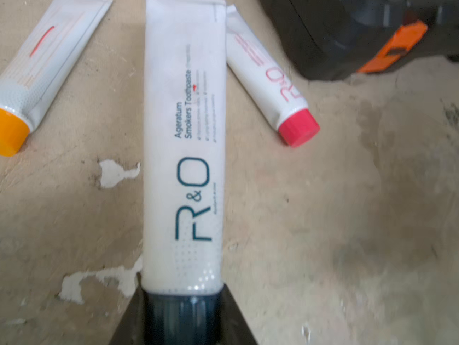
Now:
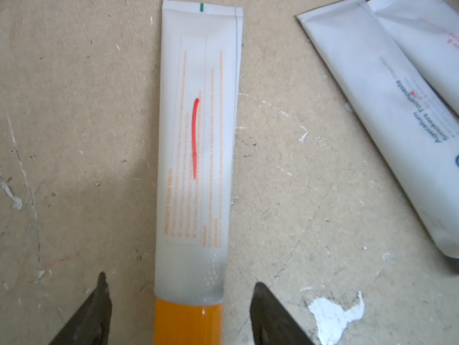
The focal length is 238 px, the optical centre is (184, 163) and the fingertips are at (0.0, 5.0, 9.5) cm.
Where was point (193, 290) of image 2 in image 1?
[3, 101]
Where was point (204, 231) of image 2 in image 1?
[21, 77]
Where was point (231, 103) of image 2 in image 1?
[76, 36]
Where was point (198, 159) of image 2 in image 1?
[37, 49]
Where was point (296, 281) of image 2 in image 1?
[96, 147]
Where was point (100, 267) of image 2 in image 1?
out of view
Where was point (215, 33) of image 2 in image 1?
[86, 4]
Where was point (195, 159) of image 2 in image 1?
[35, 49]
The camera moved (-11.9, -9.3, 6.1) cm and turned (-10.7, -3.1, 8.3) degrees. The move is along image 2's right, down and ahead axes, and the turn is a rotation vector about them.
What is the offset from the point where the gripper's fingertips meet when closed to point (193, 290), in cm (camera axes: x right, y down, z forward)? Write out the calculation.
In image 1: (3, 101)
Lens distortion: small
Without the rotation = (3, 101) rotated by (10.7, 3.1, -8.3) degrees = (3, 82)
Shift in y = 82 − 290 = -208 px
Pixels from centre = 82 − 163 = -81 px
Depth = (focal length × move down − pixels from centre × move ahead) ÷ shift = (238 × (-9.3) − (-81) × 6.1) ÷ (-208) = (-2213.4 − (-494.1)) ÷ (-208) = -1719.3 ÷ (-208) = 8.3 cm
Right of the camera ≈ 0.3 cm
Down from the camera ≈ 4.1 cm
From the fingertips = (right, down, depth) − fingertips = (0.3, 4.1, 8.3) − (0.0, 5.0, 9.5) = (0.3, -0.9, -1.2) cm
Between the fingers? maybe
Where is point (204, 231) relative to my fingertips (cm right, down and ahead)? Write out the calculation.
In image 1: (21, 77)
Lens distortion: small
Without the rotation = (21, 77) rotated by (10.7, 3.1, -8.3) degrees = (13, 53)
Shift in x = 13 − 204 = -191 px
Pixels from centre = 13 − 184 = -171 px
Depth = (focal length × move right − pixels from centre × move ahead) ÷ shift = (238 × (-11.9) − (-171) × 6.1) ÷ (-191) = (-2832.2 − (-1043.1)) ÷ (-191) = -1789.1 ÷ (-191) = 9.4 cm
Right of the camera ≈ 0.8 cm
Down from the camera ≈ 2.5 cm
From the fingertips = (right, down, depth) − fingertips = (0.8, 2.5, 9.4) − (0.0, 5.0, 9.5) = (0.8, -2.5, -0.1) cm
Between the fingers? no
